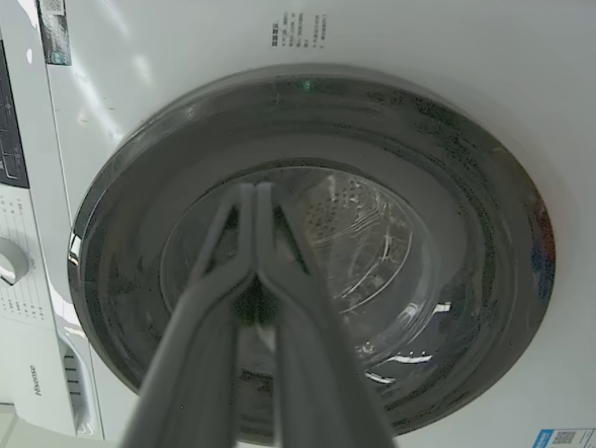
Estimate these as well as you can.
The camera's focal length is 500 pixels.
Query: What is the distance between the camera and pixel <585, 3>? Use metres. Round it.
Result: 0.42 metres
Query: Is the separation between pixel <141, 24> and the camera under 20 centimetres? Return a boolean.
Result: False
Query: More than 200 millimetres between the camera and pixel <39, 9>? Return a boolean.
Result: True
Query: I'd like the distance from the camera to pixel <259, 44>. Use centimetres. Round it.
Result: 42 centimetres
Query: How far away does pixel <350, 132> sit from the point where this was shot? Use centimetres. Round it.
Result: 42 centimetres
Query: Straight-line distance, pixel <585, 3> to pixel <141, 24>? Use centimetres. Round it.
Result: 37 centimetres
